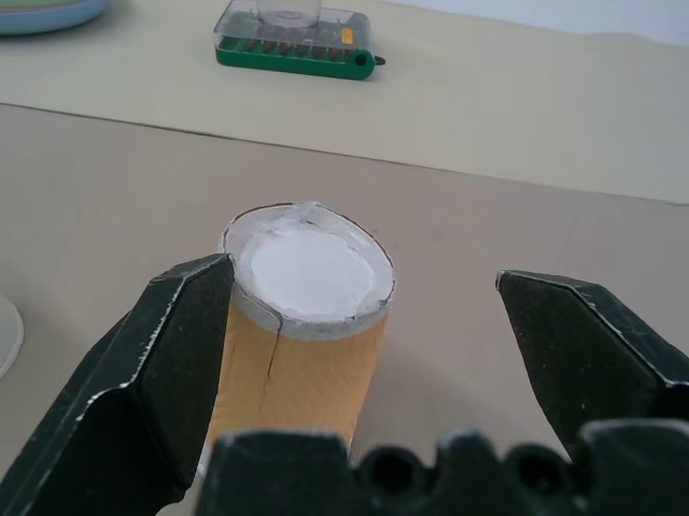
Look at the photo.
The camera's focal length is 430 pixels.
Compute the depth of the cup at x=305, y=323 in camera coordinates. Reply in plain English.
It's roughly 104 mm from the lens.

Could you estimate how far the point at x=638, y=213 is from the camera? Reply in plain English.
It's 311 mm away.

Please report the distance between the lens and the point at x=551, y=332. Reply in plain English.
About 80 mm.

What depth would a depth sensor at the camera report for the point at x=310, y=57? Reply in plain English.
Around 399 mm.

which of the point at x=250, y=214 and the point at x=27, y=359 does the camera see from farther away
Reply in plain English.
I think the point at x=27, y=359.

Checking: how far is the point at x=638, y=213 from the point at x=27, y=359? Reply in plain English.
382 mm or so.

